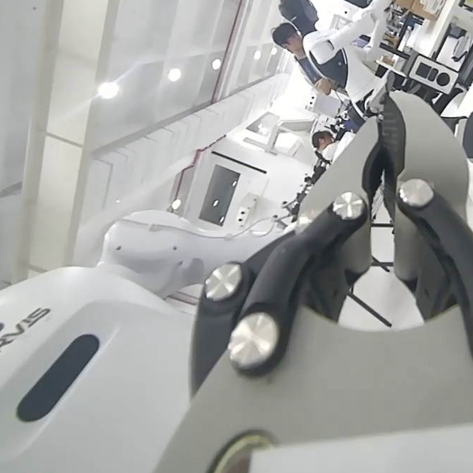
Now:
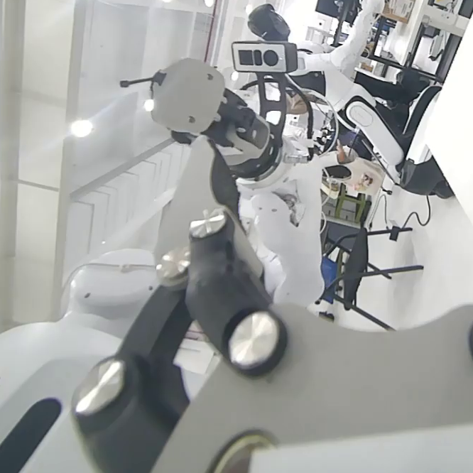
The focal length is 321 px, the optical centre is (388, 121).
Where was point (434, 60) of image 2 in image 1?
[456, 60]
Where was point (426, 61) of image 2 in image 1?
[448, 61]
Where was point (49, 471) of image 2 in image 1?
[87, 398]
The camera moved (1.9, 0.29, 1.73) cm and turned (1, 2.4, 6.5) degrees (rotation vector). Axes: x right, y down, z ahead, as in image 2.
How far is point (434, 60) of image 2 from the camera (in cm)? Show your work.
Match in image 1: (456, 60)
Lens distortion: small
Without the rotation = (456, 60) rotated by (-1, -2.4, -6.5) degrees = (435, 60)
Parallax in x = 435 − 434 = 1 px, too small to triangulate
Depth ≈ 306.9 cm
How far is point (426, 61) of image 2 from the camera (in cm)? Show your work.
Match in image 1: (448, 61)
Lens distortion: small
Without the rotation = (448, 61) rotated by (-1, -2.4, -6.5) degrees = (427, 62)
Parallax in x = 427 − 426 = 1 px, too small to triangulate
Depth ≈ 333.3 cm
